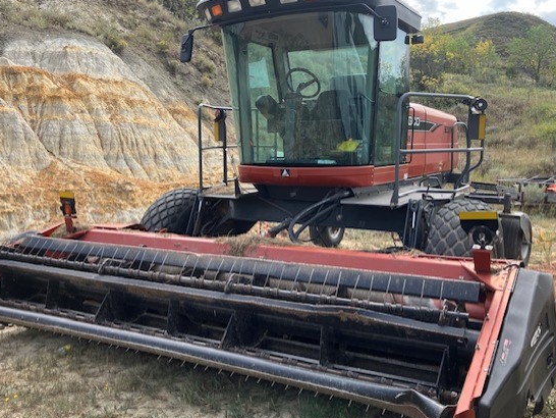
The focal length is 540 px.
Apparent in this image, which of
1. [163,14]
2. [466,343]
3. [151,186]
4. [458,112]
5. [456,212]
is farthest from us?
[458,112]

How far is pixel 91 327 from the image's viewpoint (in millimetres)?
3446

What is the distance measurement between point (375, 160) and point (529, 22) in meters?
79.6

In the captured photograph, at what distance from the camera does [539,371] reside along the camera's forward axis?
2.67 meters

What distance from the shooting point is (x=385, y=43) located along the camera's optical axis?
179 inches

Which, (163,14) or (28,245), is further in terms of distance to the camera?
(163,14)

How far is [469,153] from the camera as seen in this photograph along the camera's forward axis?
5.40 meters

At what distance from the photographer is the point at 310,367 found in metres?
2.91

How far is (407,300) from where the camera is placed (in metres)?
2.88

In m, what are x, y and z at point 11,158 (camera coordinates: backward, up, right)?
(-10.69, 1.00, -5.27)

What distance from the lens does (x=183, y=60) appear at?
16.8ft

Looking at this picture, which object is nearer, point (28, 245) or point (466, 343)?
point (466, 343)

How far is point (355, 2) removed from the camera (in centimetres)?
415

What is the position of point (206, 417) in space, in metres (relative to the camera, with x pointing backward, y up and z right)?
(-3.17, -1.21, -0.42)

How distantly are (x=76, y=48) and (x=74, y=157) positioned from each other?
371cm

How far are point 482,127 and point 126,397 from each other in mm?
3896

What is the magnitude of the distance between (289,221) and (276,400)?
1738 mm

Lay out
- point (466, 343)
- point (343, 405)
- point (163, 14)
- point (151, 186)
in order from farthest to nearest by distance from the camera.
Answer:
point (163, 14) → point (151, 186) → point (343, 405) → point (466, 343)

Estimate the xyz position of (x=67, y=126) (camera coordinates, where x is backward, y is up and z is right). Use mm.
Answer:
(-12047, 1838, -4706)

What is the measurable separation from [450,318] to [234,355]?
115 centimetres

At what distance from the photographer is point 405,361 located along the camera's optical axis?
300cm

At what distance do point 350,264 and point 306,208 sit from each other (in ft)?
5.35

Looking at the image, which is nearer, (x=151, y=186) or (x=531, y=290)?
(x=531, y=290)
